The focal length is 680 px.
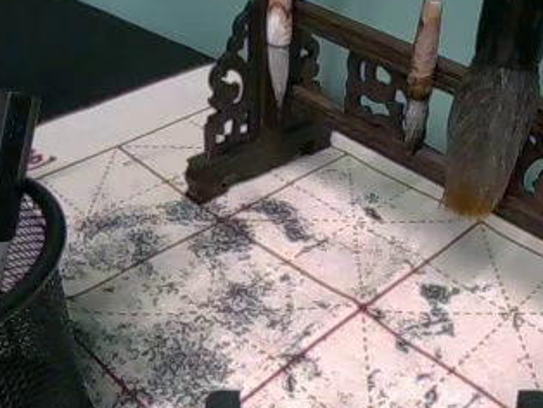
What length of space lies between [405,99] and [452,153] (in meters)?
0.05

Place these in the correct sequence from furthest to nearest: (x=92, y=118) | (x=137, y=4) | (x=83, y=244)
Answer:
(x=137, y=4)
(x=92, y=118)
(x=83, y=244)

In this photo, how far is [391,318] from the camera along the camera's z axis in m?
0.31

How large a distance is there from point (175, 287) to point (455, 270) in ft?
0.45

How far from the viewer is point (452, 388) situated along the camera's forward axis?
0.27 metres

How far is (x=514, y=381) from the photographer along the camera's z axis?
27.6cm

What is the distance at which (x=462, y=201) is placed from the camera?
270mm

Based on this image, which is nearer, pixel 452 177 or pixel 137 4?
pixel 452 177

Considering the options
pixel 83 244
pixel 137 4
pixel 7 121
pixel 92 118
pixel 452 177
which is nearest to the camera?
pixel 7 121

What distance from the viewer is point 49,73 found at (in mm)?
509

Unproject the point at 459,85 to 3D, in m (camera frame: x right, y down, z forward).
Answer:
(0.072, -0.045, 0.253)

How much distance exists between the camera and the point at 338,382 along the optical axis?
0.28 m

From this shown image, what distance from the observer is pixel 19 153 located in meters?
0.16

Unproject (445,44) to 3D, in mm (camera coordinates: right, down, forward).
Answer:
(108, -99, 412)

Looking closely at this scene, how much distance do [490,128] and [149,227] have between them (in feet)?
0.63

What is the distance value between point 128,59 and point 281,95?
0.713 feet

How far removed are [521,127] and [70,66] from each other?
37.1cm

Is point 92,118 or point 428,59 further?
point 92,118

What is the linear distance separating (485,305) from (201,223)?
151mm

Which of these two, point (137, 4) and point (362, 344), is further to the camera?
point (137, 4)

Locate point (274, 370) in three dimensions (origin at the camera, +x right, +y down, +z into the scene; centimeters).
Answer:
(0.2, 6.9, 28.3)

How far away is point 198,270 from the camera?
0.34m

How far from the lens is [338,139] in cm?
43.9
